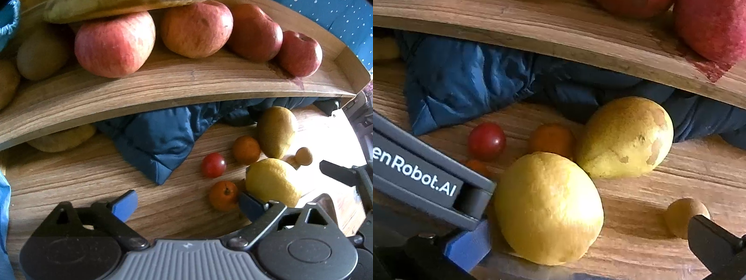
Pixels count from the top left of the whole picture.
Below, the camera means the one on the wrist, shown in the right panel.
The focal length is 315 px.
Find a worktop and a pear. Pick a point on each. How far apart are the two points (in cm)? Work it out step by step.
Worktop: at (734, 186), depth ~ 22.9 cm
Pear: at (625, 137), depth ~ 17.7 cm
Gap across the image ~ 10.1 cm
Depth gap = 22.9 - 17.7 = 5.2 cm
Straight-line distance = sqrt(gap across the image**2 + depth gap**2) = sqrt(10.1**2 + 5.2**2) = 11.4 cm
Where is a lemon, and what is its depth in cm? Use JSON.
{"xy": [548, 208], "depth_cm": 14.0}
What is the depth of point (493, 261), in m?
0.15
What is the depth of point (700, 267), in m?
0.18
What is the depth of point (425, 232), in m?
0.15
